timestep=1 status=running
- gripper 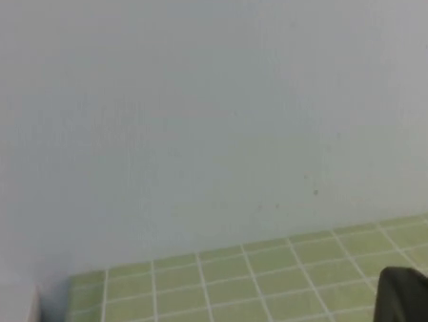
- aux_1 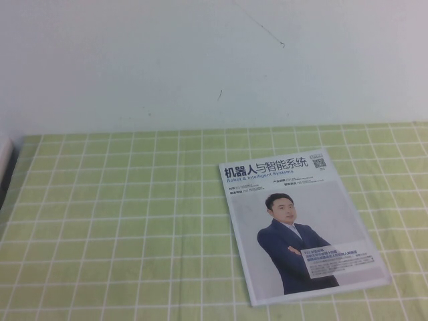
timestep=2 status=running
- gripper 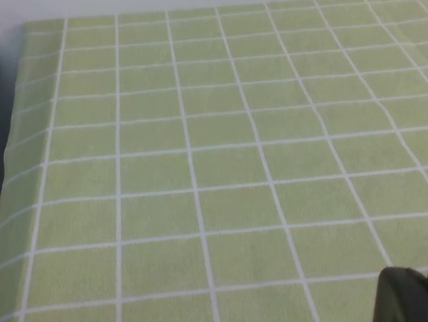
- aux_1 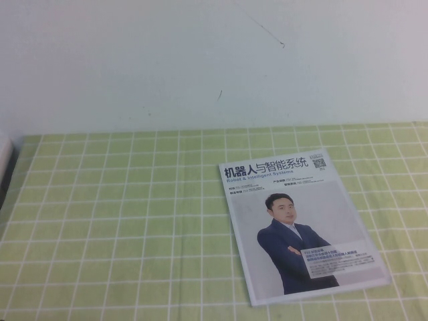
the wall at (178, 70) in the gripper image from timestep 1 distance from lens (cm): 56.9
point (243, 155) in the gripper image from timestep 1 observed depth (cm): 60.7
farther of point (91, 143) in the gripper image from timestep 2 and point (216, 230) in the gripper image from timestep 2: point (91, 143) in the gripper image from timestep 2
